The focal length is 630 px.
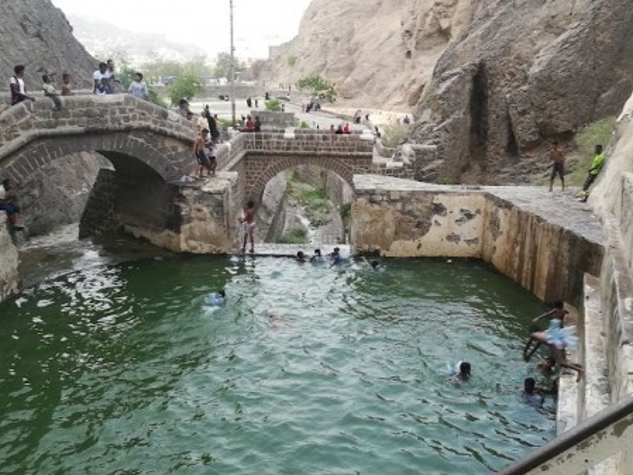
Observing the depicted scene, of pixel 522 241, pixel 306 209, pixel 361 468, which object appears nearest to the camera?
pixel 361 468

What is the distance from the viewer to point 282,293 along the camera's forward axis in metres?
16.2

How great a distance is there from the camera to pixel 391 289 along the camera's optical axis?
1637 centimetres

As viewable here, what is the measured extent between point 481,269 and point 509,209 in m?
1.92

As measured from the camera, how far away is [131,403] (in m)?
11.0

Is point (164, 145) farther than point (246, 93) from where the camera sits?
No

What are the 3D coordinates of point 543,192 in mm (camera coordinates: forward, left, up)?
(18457, -6731, 1337)

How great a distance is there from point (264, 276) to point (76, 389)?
268 inches

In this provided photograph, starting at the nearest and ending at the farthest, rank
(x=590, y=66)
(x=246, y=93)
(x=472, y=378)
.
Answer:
(x=472, y=378)
(x=590, y=66)
(x=246, y=93)

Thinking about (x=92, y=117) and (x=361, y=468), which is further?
(x=92, y=117)

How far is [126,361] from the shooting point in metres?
12.6

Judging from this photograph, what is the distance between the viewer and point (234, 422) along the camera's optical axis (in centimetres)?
1041

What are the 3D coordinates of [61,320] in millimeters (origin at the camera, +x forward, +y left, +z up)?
(14523, 5749, -1878)

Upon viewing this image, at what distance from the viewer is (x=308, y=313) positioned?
587 inches

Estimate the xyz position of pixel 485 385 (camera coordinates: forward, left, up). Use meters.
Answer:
(11.33, -3.07, -2.68)

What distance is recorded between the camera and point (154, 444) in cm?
983

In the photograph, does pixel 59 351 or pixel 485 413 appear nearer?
pixel 485 413

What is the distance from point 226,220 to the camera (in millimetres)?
18728

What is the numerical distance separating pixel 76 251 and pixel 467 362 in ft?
42.9

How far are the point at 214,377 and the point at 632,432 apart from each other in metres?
9.95

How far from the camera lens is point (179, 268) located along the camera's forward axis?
18.2 metres

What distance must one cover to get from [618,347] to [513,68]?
21.8 m

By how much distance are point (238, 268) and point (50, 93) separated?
660cm
